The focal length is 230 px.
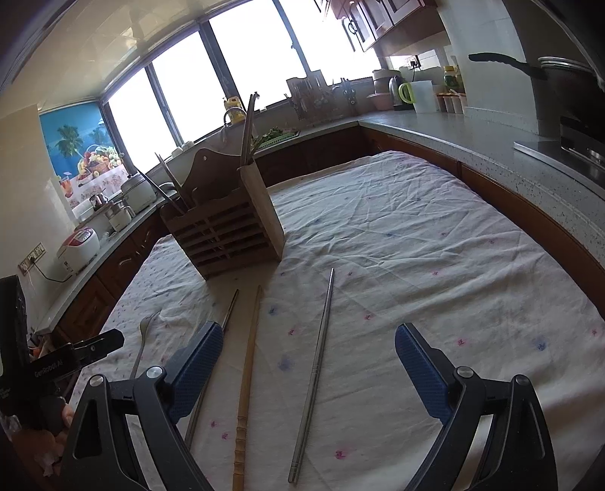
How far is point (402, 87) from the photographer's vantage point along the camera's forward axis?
750 millimetres

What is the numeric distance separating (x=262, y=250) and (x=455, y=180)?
351 millimetres

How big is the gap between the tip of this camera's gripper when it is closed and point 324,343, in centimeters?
7.6

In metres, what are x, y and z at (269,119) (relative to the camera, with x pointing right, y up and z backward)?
(-0.288, 1.059, -1.526)

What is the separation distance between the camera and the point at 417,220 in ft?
0.937

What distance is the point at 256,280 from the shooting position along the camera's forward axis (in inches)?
12.04

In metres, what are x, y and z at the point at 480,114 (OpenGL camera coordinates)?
(0.574, 0.483, -0.497)

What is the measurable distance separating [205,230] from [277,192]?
0.298 m

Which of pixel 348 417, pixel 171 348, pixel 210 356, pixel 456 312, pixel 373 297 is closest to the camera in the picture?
pixel 210 356

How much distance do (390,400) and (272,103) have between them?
2.039 m

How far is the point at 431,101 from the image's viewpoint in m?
0.752

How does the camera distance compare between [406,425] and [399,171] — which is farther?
[399,171]

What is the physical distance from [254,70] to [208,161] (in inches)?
72.88

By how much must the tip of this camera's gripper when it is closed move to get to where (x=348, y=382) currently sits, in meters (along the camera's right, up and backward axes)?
(0.030, -0.057, -0.029)

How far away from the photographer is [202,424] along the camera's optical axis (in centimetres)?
15.5

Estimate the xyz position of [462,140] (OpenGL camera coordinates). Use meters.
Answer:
(0.320, 0.246, -0.357)

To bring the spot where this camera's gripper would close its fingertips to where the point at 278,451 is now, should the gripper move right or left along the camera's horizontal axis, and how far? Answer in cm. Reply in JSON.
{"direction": "left", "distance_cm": 2.2}

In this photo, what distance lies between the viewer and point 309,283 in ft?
0.869

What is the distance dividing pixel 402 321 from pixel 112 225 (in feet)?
5.895

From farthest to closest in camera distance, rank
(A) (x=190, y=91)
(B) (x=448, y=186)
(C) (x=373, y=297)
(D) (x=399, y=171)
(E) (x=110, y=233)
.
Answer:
1. (A) (x=190, y=91)
2. (E) (x=110, y=233)
3. (D) (x=399, y=171)
4. (B) (x=448, y=186)
5. (C) (x=373, y=297)

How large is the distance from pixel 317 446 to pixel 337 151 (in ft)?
4.289

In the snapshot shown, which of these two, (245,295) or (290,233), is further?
(290,233)

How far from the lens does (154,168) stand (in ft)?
5.977

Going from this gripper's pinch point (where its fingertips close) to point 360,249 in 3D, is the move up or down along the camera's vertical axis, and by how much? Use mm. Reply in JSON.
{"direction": "up", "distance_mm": 49}

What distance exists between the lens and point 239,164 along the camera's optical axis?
11.92 inches

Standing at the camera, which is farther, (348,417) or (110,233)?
(110,233)

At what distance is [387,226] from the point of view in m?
0.300
